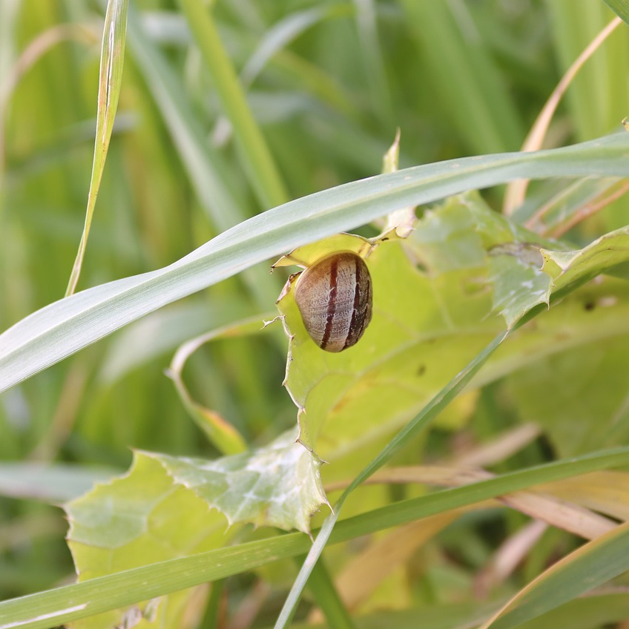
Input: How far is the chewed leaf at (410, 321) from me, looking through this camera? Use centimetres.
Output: 16.0
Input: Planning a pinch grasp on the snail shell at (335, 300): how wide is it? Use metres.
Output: 0.011
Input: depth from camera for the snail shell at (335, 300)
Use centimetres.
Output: 13.8
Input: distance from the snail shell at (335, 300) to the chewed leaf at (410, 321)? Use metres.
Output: 0.025
